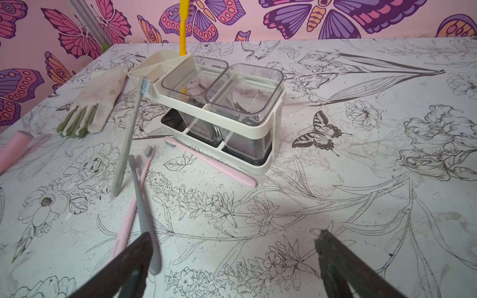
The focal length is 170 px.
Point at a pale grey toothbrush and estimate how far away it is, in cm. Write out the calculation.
Location: (141, 206)
Edges: (131, 154), (157, 274)
Apparent size = sqrt((157 - 131)^2 + (274 - 154)^2) = 123 px
True size: about 19.6 cm
Depth = focal length * true size / apparent size = 170 * 19.6 / 123 = 27.1 cm
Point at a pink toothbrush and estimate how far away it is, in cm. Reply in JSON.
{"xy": [226, 169], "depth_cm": 25.4}
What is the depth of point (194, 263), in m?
0.201
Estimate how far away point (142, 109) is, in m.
0.391
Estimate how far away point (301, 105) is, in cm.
31.6
